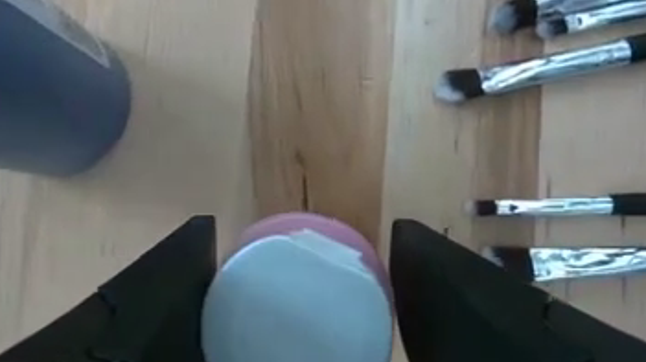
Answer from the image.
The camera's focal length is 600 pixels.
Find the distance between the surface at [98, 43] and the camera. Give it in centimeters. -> 17.1 centimeters from the camera.
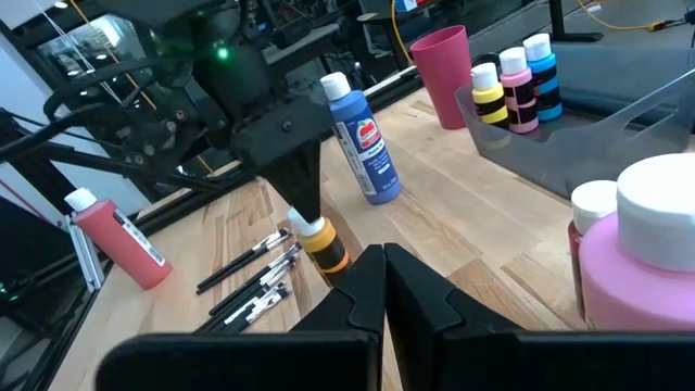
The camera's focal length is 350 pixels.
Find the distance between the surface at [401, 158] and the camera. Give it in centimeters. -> 53.2 centimeters from the camera.
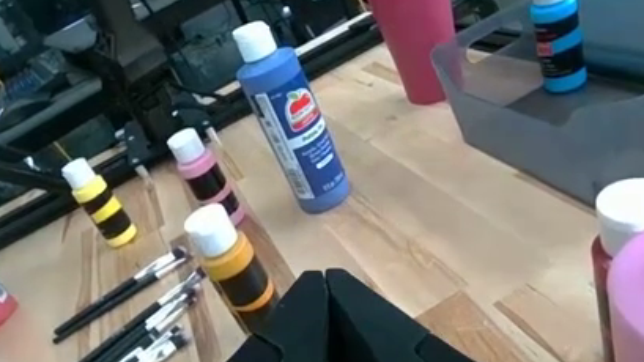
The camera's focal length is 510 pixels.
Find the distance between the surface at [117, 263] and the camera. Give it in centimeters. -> 50.8 centimeters from the camera.
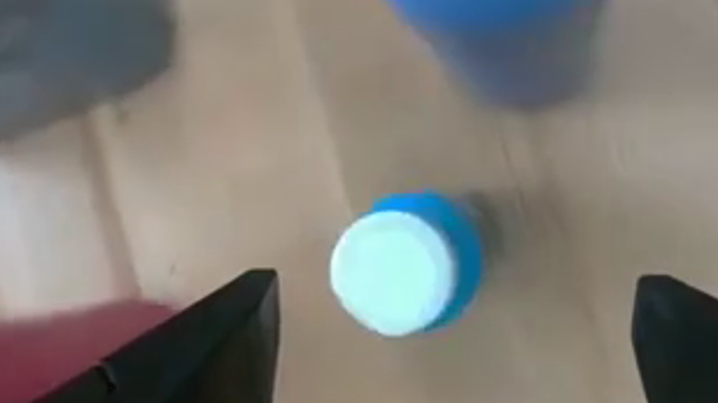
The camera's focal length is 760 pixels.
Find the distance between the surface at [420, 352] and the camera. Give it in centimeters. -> 25.8 centimeters from the camera.
